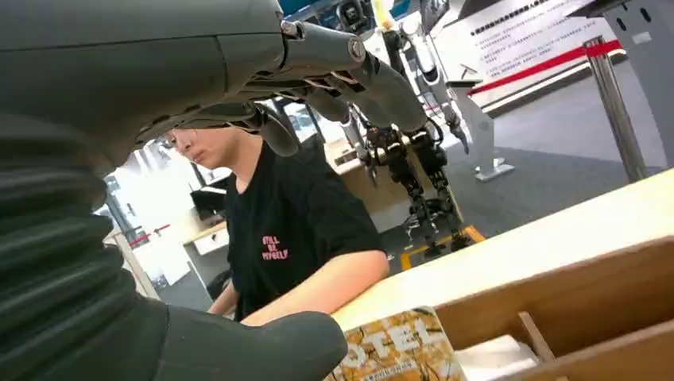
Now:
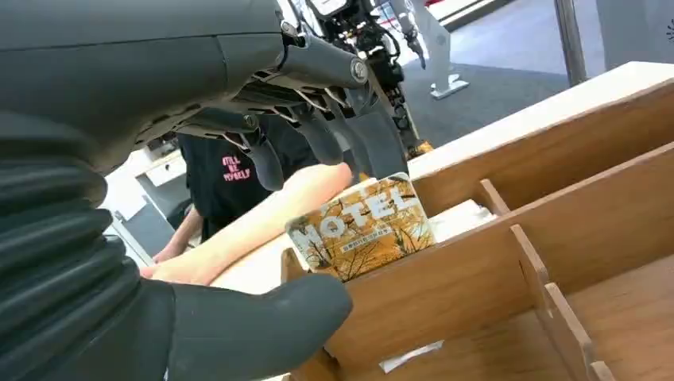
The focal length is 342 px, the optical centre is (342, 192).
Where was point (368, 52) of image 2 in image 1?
[411, 137]
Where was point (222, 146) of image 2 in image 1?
[264, 224]
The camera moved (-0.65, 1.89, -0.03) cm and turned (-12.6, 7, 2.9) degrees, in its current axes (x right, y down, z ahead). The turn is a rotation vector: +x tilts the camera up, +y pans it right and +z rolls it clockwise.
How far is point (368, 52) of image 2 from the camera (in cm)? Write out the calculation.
In image 1: (411, 137)
Lens distortion: small
With the camera's turn undone = (411, 137) rotated by (12.6, -7, -2.9) degrees = (366, 55)
Shift in y = 55 − 52 = 3 px, too small to triangulate
Depth ≈ 185.1 cm
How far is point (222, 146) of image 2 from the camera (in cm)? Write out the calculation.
In image 1: (264, 224)
Lens distortion: small
With the camera's turn undone = (264, 224) rotated by (12.6, -7, -2.9) degrees = (218, 153)
Shift in y = 153 − 146 = 7 px, too small to triangulate
Depth ≈ 67.5 cm
